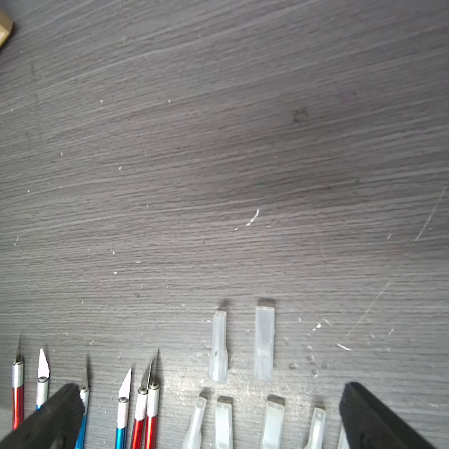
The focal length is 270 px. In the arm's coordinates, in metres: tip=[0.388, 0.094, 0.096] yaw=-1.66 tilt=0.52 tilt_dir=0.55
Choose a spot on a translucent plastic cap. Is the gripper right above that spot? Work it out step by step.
Translucent plastic cap: pixel (266, 313)
Where the gripper would land: (260, 321)
Gap right in the image: about 0.004 m
Gap up in the image: about 0.005 m
Image right, in the arm's axes = (cos(yaw), sin(yaw)) = (cos(-1.66), sin(-1.66)) = (-0.089, -0.996)
Image up, in the arm's axes = (-sin(yaw), cos(yaw)) = (0.996, -0.089)
Move = gap right * image right + gap up * image up = 0.004 * (-0.089, -0.996) + 0.005 * (0.996, -0.089) = (0.005, -0.004) m
New position = tip + move = (0.388, 0.094) + (0.005, -0.004) = (0.393, 0.090) m
Distance to move = sqrt(0.005^2 + (-0.004)^2) = 0.006 m
Lined up (within 0.02 m)? 0.006 < 0.02, so yes
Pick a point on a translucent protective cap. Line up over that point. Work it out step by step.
Translucent protective cap: pixel (191, 444)
Where the gripper would land: (260, 321)
Gap right in the image: about -0.047 m
Gap up in the image: about -0.089 m
Image right, in the arm's axes = (cos(yaw), sin(yaw)) = (cos(-1.66), sin(-1.66)) = (-0.089, -0.996)
Image up, in the arm's axes = (-sin(yaw), cos(yaw)) = (0.996, -0.089)
Move = gap right * image right + gap up * image up = -0.047 * (-0.089, -0.996) + (-0.089) * (0.996, -0.089) = (-0.084, 0.055) m
New position = tip + move = (0.388, 0.094) + (-0.084, 0.055) = (0.304, 0.149) m
Distance to move = sqrt((-0.084)^2 + 0.055^2) = 0.100 m
Lined up to begin with (within 0.02 m)? 0.100 >= 0.02, so no
